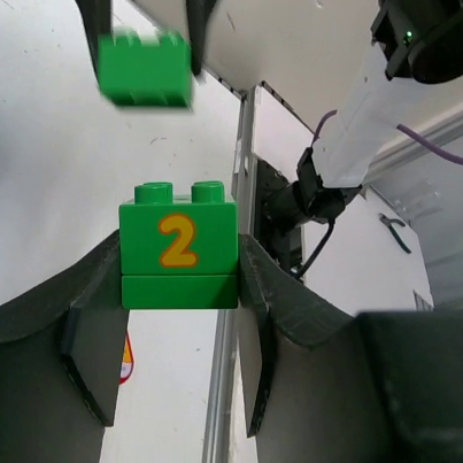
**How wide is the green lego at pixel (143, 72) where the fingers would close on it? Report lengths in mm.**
23 millimetres

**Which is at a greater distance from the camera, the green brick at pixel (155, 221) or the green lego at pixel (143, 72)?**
the green lego

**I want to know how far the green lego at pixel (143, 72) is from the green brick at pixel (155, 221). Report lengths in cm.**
6.2 centimetres

